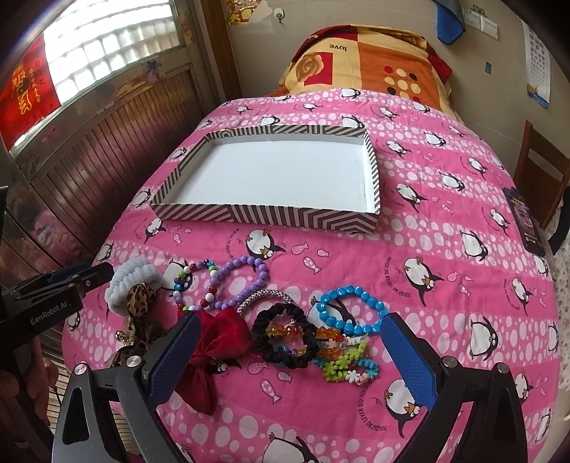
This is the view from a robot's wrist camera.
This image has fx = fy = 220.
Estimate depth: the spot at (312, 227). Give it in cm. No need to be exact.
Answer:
Its depth is about 26cm.
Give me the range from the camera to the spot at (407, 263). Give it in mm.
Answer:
226mm from the camera.
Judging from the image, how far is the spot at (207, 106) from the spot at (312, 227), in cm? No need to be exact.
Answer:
74cm or so.
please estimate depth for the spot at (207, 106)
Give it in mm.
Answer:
It's roughly 665mm from the lens.
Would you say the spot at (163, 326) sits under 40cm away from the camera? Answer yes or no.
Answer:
yes
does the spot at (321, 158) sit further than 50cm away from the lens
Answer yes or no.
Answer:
no
